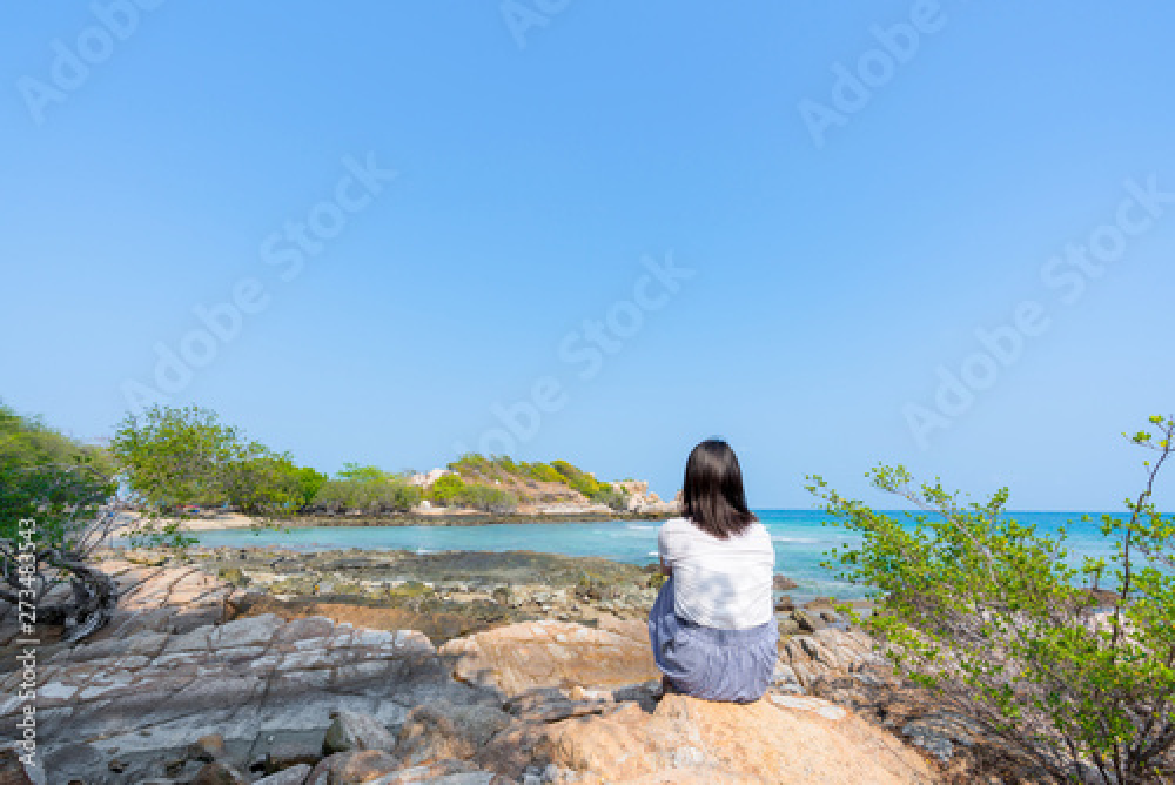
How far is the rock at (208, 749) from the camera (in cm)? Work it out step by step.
Edge pixels: (187, 748), (225, 748)
Real span ≈ 33.2 cm
Apparent span = 225 - 187 = 38 px
Focal length ≈ 570 px
Depth = focal length · real span / apparent span = 570 · 33.2 / 38 = 498.0 cm
